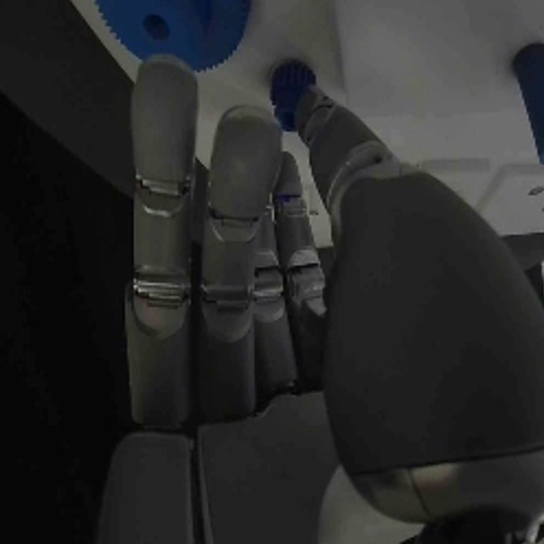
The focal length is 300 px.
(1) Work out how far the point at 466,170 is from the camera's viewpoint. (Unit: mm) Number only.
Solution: 166
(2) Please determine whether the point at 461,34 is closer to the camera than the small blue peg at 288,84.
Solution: yes
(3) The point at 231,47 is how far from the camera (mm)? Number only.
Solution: 103
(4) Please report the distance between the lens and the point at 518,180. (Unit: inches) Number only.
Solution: 6.4
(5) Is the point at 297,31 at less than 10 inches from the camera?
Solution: yes
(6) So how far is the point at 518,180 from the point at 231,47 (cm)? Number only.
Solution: 21.2
